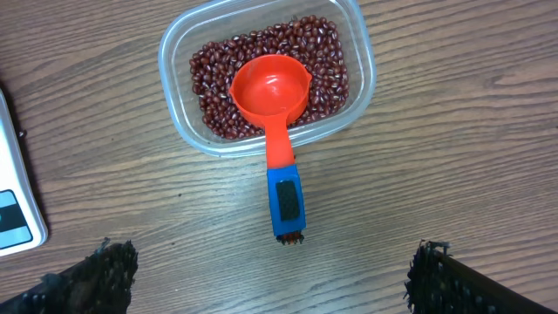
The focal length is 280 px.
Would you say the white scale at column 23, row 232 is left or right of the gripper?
left
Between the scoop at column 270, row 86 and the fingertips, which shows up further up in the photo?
the scoop at column 270, row 86
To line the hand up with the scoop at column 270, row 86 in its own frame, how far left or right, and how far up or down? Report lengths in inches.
left by 0.3 in and up by 0.9 in
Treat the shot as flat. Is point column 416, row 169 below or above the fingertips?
above
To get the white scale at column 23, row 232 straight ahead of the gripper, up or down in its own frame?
down
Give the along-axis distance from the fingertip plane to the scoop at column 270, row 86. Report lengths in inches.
7.3 in
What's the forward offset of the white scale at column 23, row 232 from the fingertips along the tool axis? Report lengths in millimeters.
148 mm
